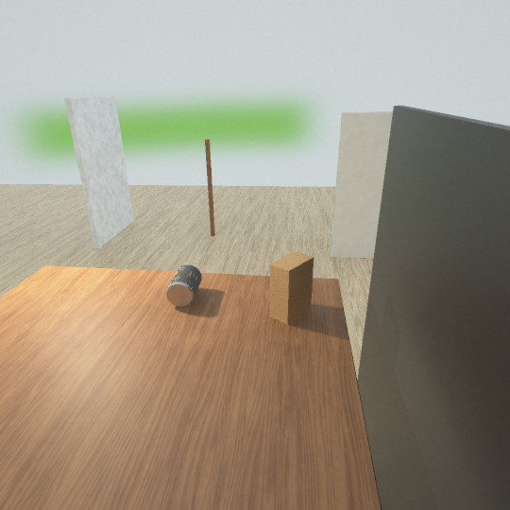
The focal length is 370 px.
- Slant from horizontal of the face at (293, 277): 90°
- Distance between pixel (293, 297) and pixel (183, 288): 276 millimeters
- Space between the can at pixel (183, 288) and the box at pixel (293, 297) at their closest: 196 millimeters
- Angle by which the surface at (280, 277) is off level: 90°
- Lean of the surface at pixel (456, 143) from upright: 0°
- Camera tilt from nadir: 66°
